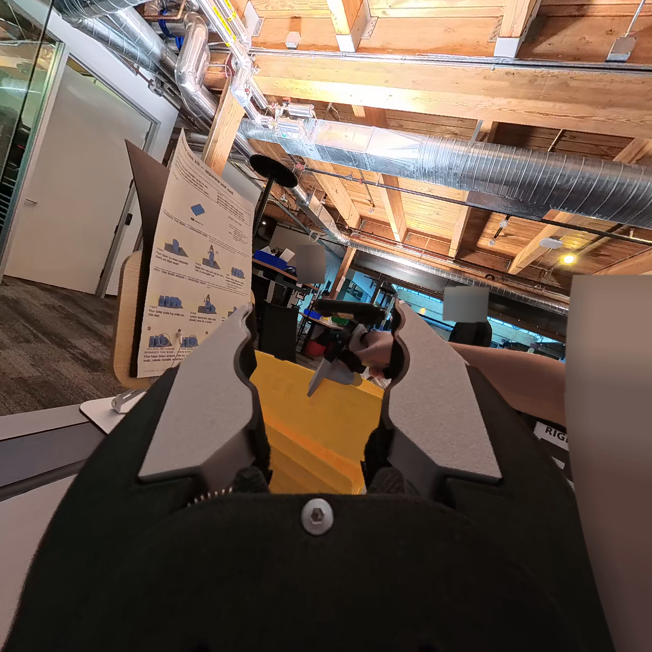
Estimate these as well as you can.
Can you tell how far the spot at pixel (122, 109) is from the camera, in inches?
Close to 126.4in.
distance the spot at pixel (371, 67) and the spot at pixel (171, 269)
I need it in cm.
I get 281.1cm.
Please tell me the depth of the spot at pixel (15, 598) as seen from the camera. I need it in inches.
About 10.2in.
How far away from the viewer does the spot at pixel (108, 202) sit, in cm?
Maybe 344.4cm.
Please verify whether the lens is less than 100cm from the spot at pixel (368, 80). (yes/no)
No
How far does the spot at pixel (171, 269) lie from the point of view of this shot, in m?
Roughly 0.501m from the viewpoint.
